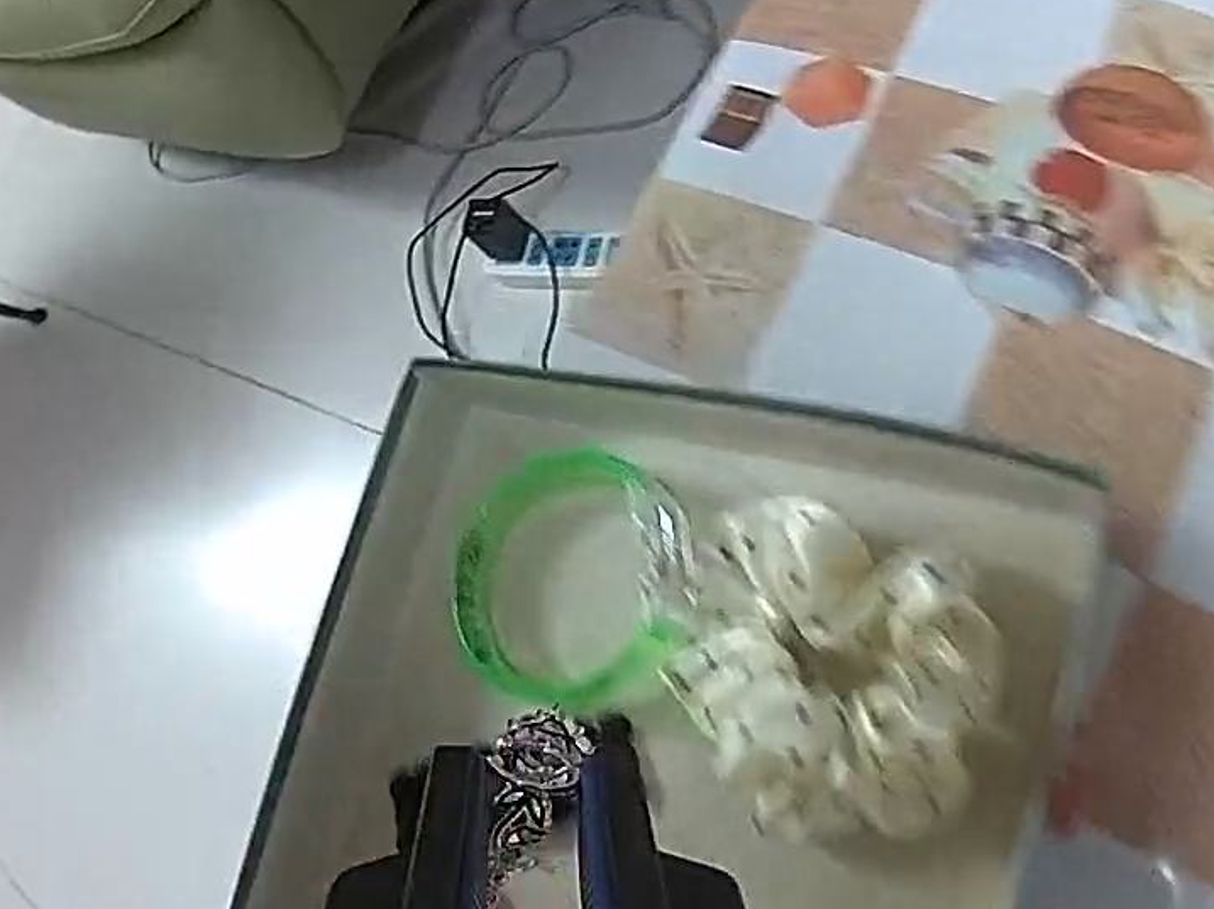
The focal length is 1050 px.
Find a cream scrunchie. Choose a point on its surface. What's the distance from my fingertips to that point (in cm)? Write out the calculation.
Where the fingertips would meet: pixel (533, 807), depth ~ 12.9 cm
Cream scrunchie: pixel (838, 683), depth ~ 24.4 cm
Forward = object depth - fingertip depth = 24.4 - 12.9 = 11.5 cm
Right of the fingertips ~ 7.5 cm
Down from the fingertips ~ 0.3 cm
Straight-line distance = sqrt(forward**2 + right**2 + down**2) = sqrt(11.5**2 + 7.5**2 + 0.3**2) = 13.7 cm
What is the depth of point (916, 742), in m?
0.21
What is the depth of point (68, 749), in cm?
123.0
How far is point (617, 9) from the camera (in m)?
1.12
